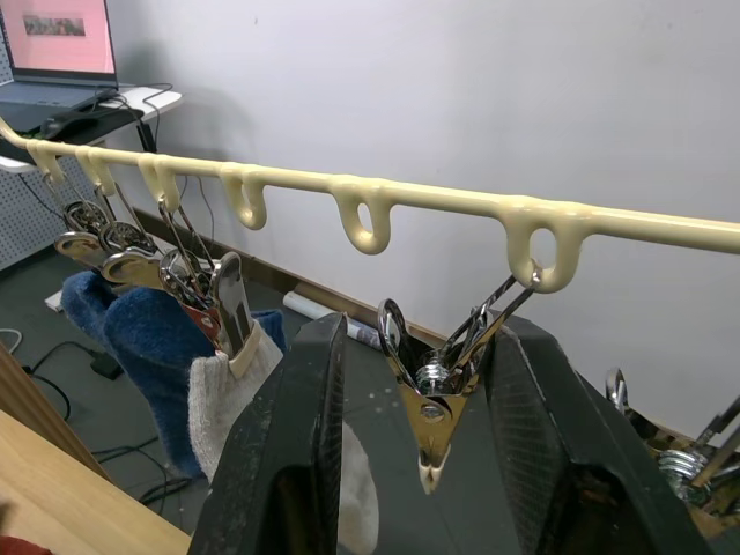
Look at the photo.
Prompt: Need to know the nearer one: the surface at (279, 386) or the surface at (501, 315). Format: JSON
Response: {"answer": "surface at (279, 386)"}

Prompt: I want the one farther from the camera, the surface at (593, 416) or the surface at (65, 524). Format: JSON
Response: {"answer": "surface at (65, 524)"}

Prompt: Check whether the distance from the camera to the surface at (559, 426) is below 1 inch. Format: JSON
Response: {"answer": false}

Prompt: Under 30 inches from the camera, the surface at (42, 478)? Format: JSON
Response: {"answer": true}

